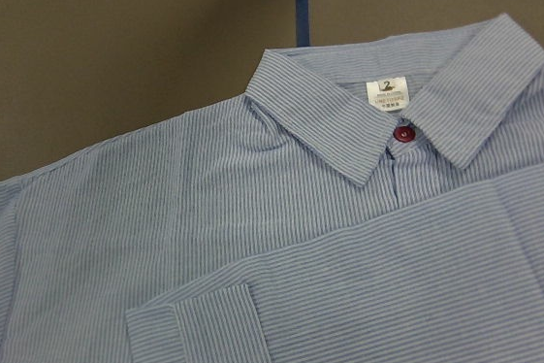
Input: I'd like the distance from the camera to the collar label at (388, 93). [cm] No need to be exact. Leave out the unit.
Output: 30
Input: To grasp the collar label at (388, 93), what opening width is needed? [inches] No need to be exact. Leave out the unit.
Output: 1
